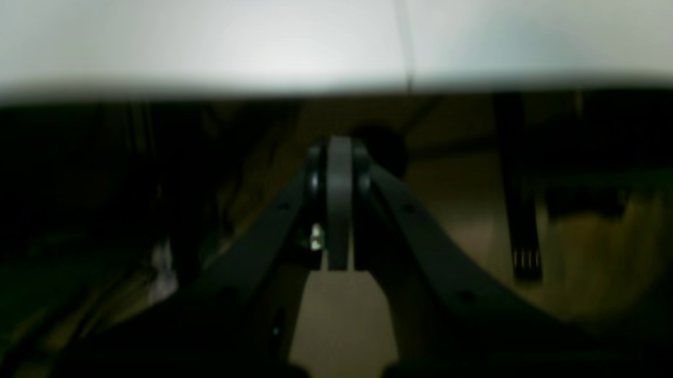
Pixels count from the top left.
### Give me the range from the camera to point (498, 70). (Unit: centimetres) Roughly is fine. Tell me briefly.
The z-distance from the camera to point (498, 70) is 19 centimetres.

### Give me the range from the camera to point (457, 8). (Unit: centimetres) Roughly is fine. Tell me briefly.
The z-distance from the camera to point (457, 8) is 19 centimetres.

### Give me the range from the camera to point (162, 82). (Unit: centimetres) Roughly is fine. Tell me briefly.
The z-distance from the camera to point (162, 82) is 15 centimetres.

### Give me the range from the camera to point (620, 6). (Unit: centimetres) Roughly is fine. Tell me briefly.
The z-distance from the camera to point (620, 6) is 23 centimetres.

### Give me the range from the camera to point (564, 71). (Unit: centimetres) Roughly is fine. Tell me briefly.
The z-distance from the camera to point (564, 71) is 21 centimetres.

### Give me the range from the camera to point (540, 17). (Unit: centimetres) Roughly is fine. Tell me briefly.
The z-distance from the camera to point (540, 17) is 21 centimetres.

